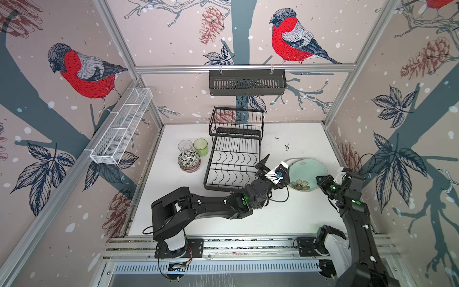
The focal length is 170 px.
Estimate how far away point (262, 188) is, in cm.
55.5
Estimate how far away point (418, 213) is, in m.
0.64
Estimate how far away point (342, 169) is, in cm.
76.4
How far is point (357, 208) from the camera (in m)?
0.56
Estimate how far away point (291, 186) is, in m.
0.86
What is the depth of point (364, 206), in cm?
57.4
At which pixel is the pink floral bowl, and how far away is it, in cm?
(190, 159), 99.1 cm
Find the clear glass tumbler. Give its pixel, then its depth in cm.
(187, 145), 105.7 cm
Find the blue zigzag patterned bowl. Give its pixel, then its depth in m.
(194, 171), 0.950 m
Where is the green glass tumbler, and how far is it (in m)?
(200, 144), 1.023 m
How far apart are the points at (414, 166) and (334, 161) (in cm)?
39.6
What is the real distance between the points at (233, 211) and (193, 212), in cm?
15.4
